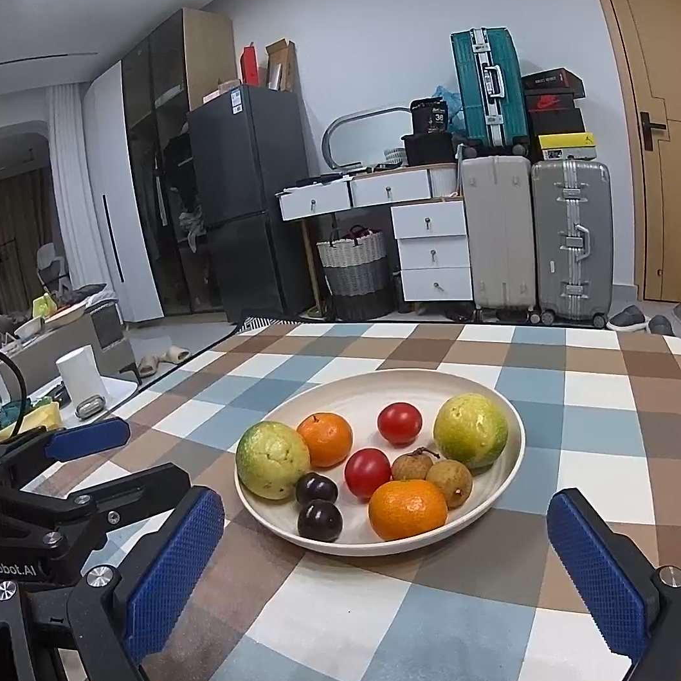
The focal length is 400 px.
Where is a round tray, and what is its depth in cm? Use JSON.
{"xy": [358, 399], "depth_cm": 34.6}
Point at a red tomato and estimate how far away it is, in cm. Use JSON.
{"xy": [368, 468], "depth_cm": 23.2}
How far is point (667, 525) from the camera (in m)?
0.175
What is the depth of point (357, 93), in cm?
198.2
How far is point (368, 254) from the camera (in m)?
2.022
